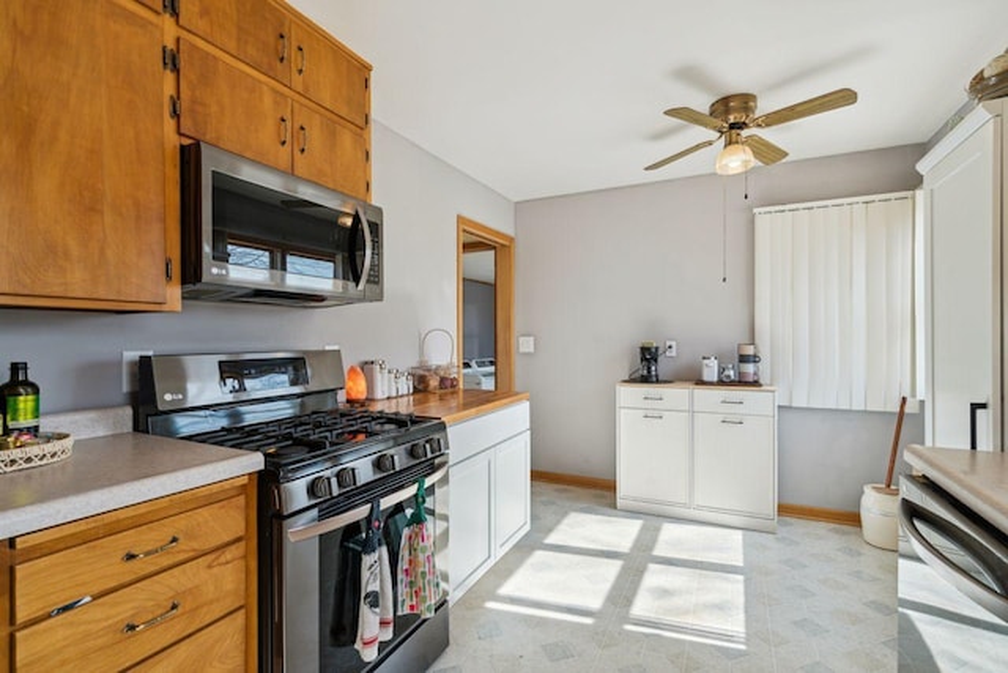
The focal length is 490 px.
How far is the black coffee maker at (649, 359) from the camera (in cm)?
366.2
